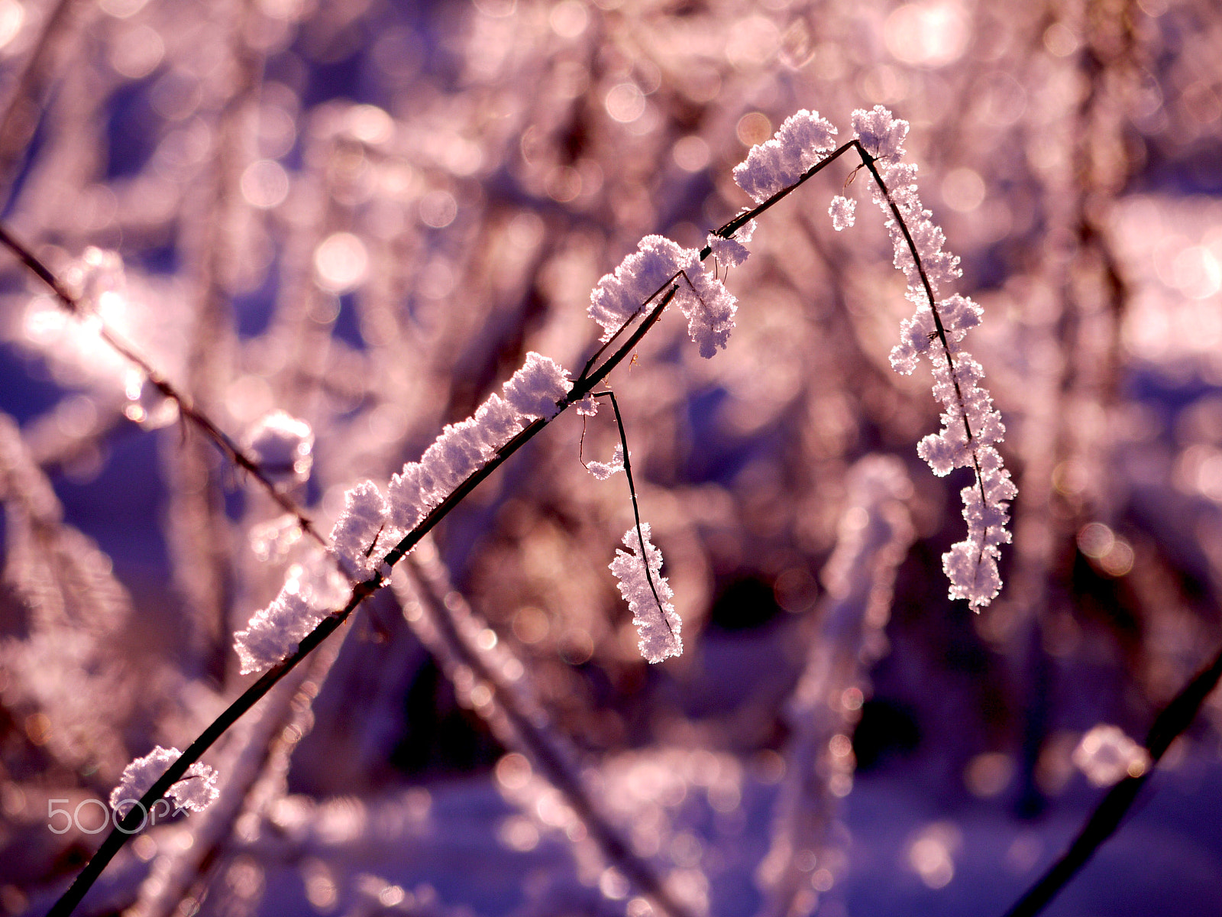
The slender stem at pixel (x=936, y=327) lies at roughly 0.152 m from the camera.
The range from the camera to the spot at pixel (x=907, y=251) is 0.150 m.
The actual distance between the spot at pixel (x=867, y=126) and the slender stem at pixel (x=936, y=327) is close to 0.034 m.
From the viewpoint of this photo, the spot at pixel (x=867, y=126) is 0.145 m away.
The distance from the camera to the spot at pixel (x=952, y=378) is 0.153 m.
